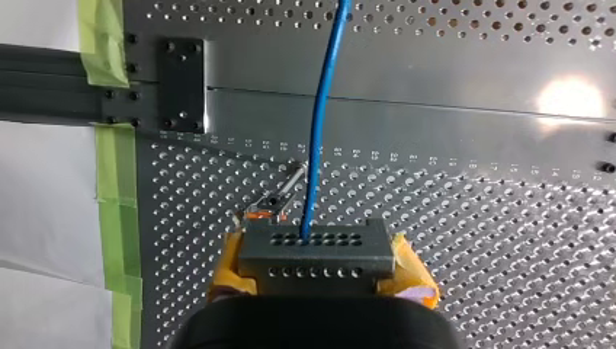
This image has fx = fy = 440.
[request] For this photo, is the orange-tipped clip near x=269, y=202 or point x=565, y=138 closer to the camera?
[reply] the orange-tipped clip near x=269, y=202
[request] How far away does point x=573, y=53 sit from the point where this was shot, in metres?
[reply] 0.411 metres
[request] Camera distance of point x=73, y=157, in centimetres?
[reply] 52.5 centimetres
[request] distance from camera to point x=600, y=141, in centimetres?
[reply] 42.7 centimetres
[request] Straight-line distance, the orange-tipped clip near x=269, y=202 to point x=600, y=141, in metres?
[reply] 0.328 metres
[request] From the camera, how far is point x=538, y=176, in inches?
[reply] 17.5 inches
